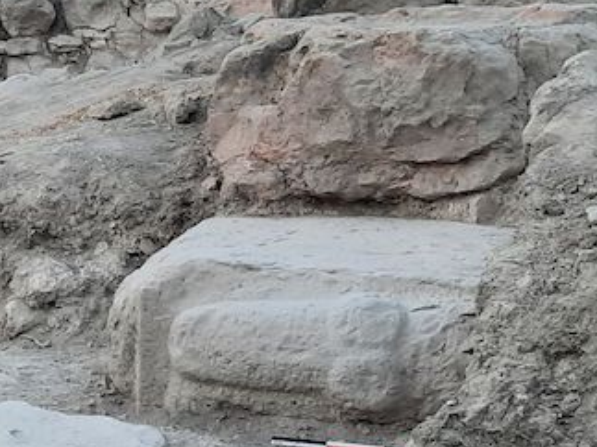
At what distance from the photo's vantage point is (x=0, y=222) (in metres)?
5.57

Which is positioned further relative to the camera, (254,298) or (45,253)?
(45,253)

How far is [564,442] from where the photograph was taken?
10.7 ft

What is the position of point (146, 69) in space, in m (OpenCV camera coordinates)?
(-0.90, -0.92, 7.67)

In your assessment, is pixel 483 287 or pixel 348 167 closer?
pixel 483 287

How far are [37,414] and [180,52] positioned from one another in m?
4.80

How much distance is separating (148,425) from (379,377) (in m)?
0.72

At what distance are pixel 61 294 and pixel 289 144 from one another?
1.10 m

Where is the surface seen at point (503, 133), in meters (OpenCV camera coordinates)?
(0.74, -0.32, 4.87)

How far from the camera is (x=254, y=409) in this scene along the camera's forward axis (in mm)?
3777

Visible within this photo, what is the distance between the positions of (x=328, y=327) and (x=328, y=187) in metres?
1.37

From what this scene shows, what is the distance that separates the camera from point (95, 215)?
5508 millimetres

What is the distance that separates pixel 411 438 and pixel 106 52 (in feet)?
30.3

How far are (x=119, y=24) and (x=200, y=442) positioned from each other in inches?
354

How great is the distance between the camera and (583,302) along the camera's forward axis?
3.58m

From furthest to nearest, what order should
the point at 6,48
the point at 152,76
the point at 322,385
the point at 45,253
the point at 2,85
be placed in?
the point at 6,48 > the point at 2,85 > the point at 152,76 > the point at 45,253 > the point at 322,385

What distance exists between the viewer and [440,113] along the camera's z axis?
16.0 ft

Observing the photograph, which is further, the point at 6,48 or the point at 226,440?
the point at 6,48

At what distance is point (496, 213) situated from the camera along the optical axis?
4804 mm

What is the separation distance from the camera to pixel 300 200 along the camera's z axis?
5.09m

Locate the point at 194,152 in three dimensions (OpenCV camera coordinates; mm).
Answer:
(-467, -321, 5819)

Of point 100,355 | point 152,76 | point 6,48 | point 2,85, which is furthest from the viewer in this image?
point 6,48

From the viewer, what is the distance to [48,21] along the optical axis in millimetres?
12304
